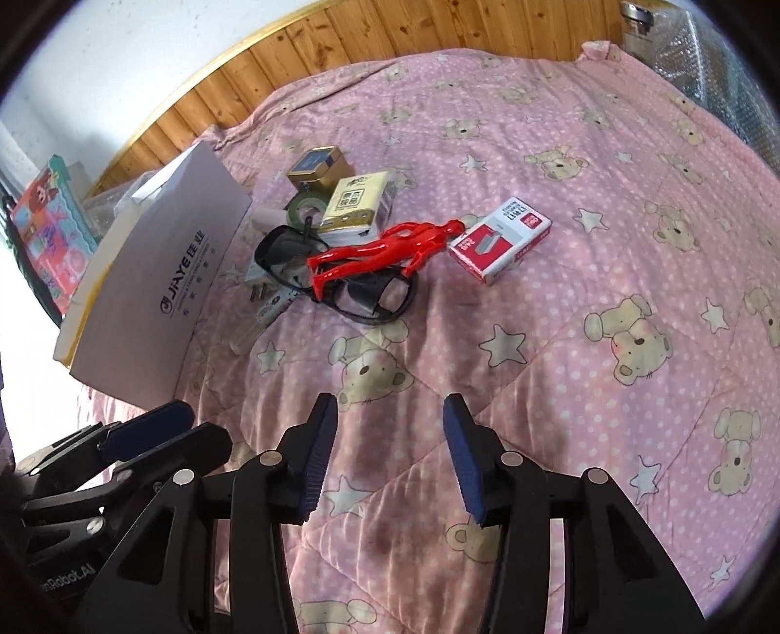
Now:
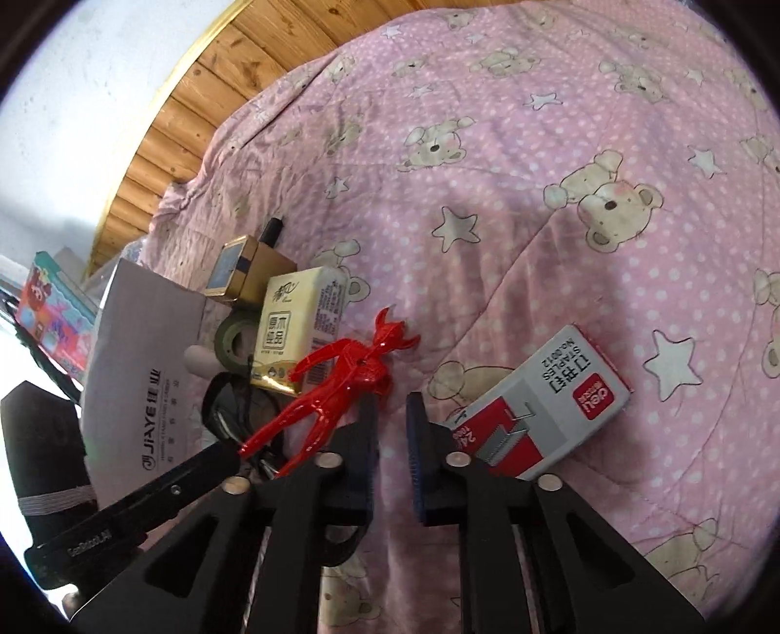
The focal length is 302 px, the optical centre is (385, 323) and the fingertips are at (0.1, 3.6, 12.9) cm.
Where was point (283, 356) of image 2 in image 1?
[358, 208]
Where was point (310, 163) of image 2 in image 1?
[367, 127]
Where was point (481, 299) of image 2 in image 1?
[486, 191]
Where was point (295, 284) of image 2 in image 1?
[368, 177]
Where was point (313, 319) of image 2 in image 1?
[381, 194]
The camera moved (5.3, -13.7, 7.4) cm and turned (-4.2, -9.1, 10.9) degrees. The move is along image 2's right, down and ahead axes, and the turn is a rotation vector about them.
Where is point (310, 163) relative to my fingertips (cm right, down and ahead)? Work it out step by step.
Same point in image 1: (367, 127)
Lens distortion: too large to triangulate
Estimated depth ≈ 27.5 cm
Right of the camera ≈ -7.8 cm
Down from the camera ≈ -16.6 cm
From the fingertips = (right, down, depth) - fingertips = (-7.8, -16.6, 27.5) - (0.1, 3.6, 12.9) = (-7.9, -20.2, 14.6) cm
Between the fingers? no
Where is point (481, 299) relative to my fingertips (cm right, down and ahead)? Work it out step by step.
Same point in image 1: (486, 191)
Lens distortion: too large to triangulate
Estimated depth ≈ 13.4 cm
Right of the camera = (x - centre x) · depth / focal length = (481 - 385) · 13.4 / 302 = 4.3 cm
Down from the camera = (y - centre y) · depth / focal length = (299 - 323) · 13.4 / 302 = -1.1 cm
From the fingertips = (right, down, depth) - fingertips = (4.3, -1.1, 13.4) - (0.1, 3.6, 12.9) = (4.2, -4.7, 0.5) cm
Between the fingers? no
